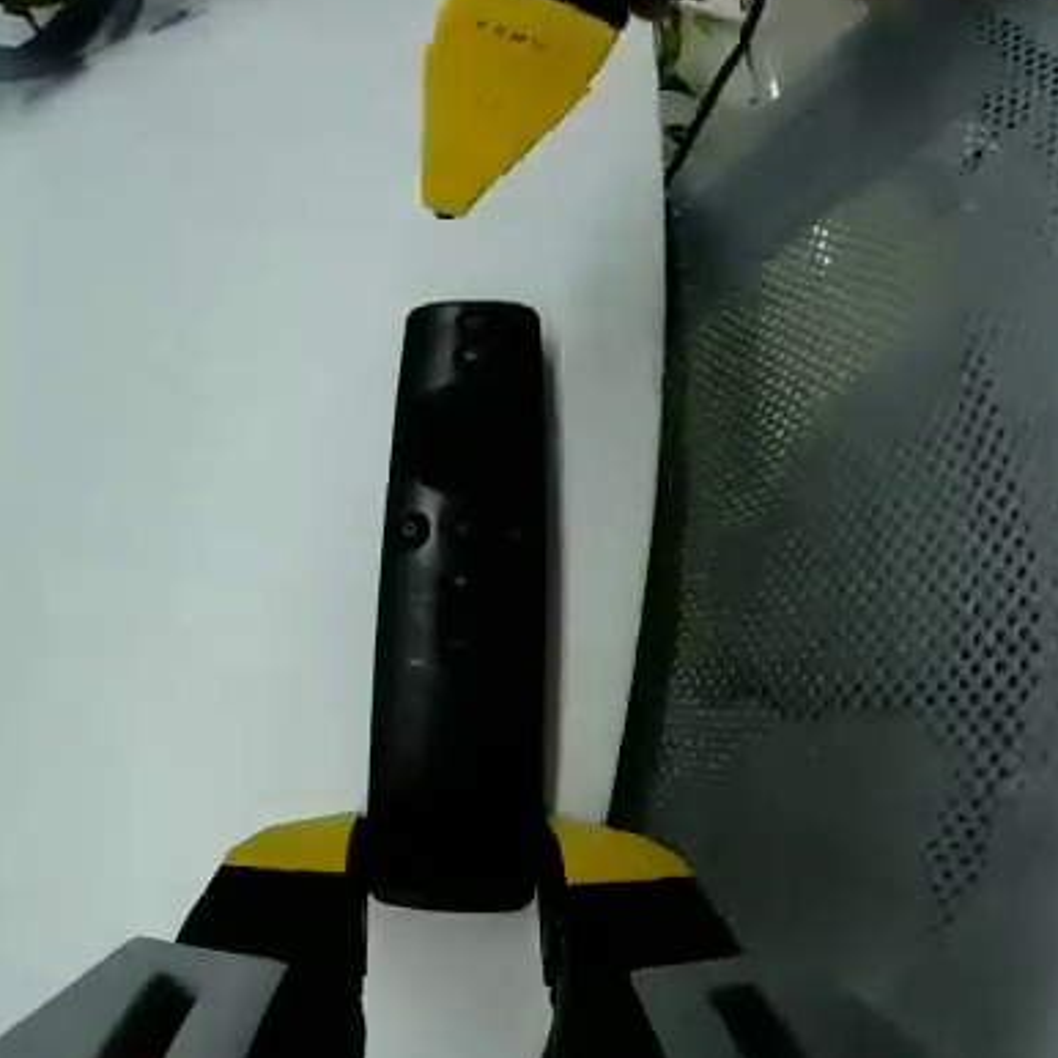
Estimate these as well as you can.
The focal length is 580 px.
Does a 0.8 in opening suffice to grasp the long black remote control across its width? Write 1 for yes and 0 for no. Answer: 0
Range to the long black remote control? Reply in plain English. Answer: Looks like 4.1 in.
